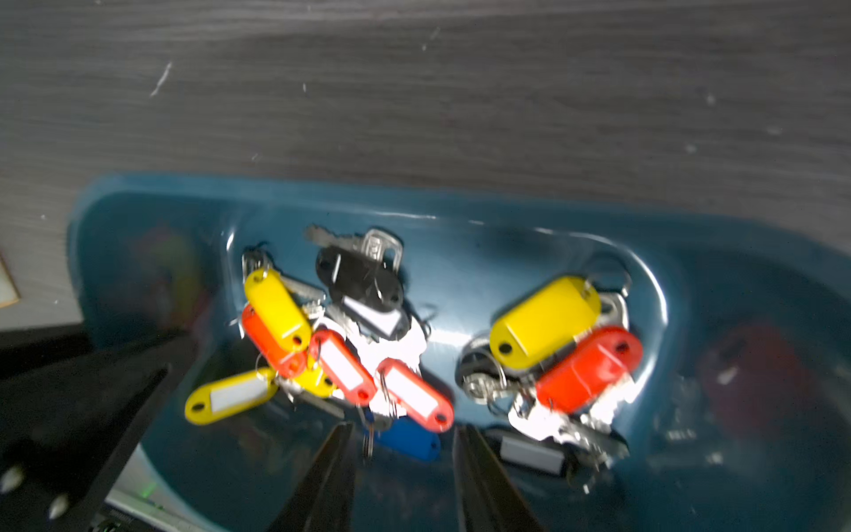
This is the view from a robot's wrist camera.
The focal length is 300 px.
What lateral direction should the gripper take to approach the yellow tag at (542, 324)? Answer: right
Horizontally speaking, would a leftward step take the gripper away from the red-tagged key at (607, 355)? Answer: yes
